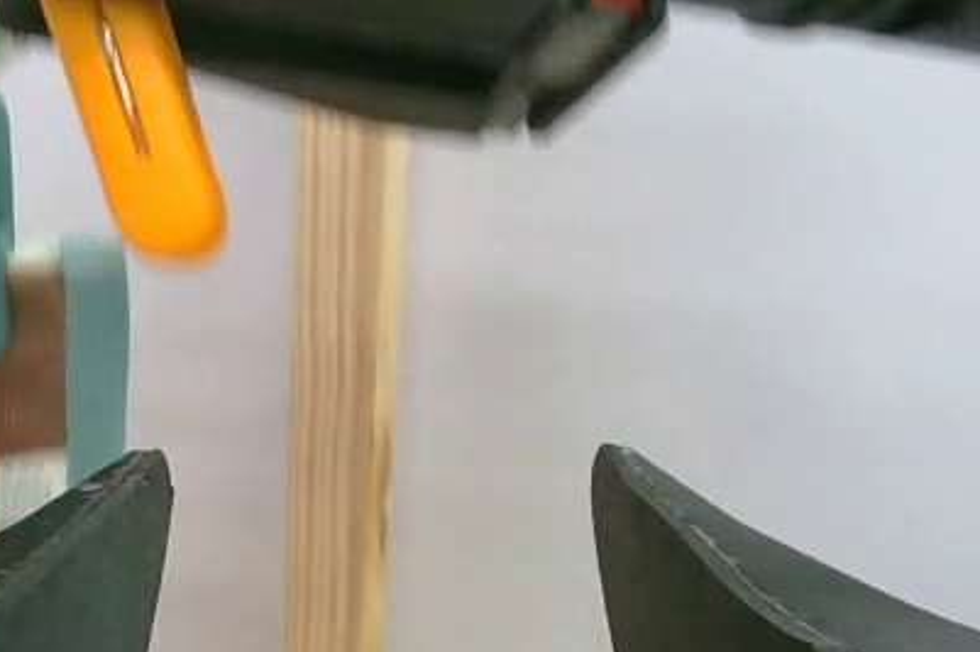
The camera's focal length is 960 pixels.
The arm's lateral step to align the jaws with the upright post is 1.2cm left.
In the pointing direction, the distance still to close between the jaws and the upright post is 12.5cm.
